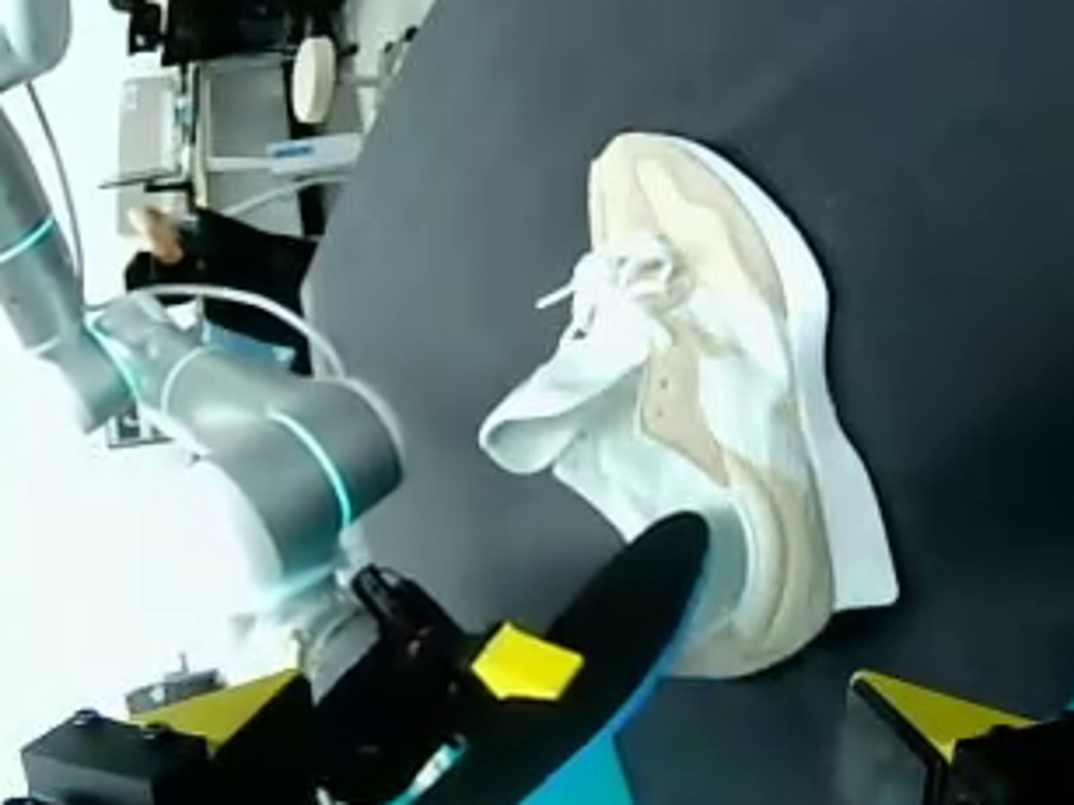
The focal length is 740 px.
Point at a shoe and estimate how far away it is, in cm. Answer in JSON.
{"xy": [676, 397], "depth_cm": 30.6}
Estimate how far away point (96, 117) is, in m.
3.160
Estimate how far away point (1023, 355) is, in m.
0.267
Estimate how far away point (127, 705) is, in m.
2.354
